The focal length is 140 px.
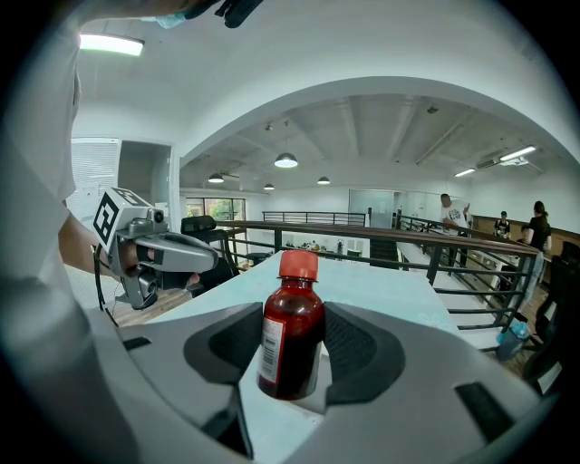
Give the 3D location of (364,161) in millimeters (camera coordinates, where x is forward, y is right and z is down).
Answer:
(5275, 3290, -3224)

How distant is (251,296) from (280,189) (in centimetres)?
707.1

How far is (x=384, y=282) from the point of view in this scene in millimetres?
613

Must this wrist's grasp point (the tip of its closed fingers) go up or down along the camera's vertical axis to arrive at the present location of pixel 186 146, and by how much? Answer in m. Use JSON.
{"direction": "up", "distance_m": 1.543}

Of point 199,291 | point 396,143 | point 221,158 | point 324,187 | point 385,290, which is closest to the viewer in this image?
point 385,290

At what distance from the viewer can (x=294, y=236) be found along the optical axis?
6653mm

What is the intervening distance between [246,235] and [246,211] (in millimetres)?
1649

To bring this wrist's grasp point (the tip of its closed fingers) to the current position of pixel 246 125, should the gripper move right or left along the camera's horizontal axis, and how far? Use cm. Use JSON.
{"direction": "left", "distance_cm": 53.7}

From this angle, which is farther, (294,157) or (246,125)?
(294,157)

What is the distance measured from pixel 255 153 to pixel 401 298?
19.204 ft

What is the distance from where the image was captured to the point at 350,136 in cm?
379.2

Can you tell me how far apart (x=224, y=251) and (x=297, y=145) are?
15.570 ft

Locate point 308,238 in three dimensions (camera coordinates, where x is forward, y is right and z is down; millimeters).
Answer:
(6401, 815, 249)

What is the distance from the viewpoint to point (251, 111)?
3.650 feet

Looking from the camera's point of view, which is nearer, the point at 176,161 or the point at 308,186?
the point at 176,161

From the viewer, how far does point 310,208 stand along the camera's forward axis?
6.817 metres

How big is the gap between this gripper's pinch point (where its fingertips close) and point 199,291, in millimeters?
778

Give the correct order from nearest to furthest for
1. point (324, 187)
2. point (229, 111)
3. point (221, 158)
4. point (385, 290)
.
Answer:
point (385, 290) → point (229, 111) → point (221, 158) → point (324, 187)

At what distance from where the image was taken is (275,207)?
7453mm

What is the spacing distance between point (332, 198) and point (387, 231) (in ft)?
19.253

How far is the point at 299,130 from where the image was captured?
356.2 centimetres

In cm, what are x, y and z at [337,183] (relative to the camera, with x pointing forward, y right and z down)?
(612.6, 221.1, -239.8)

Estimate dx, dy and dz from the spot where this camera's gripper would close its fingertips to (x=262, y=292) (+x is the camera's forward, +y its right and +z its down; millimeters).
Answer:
(468, -122, 209)

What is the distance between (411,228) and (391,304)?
544.8 cm

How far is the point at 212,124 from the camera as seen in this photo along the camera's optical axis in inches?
54.67

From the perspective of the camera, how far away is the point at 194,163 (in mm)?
4163

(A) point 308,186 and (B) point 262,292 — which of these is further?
(A) point 308,186
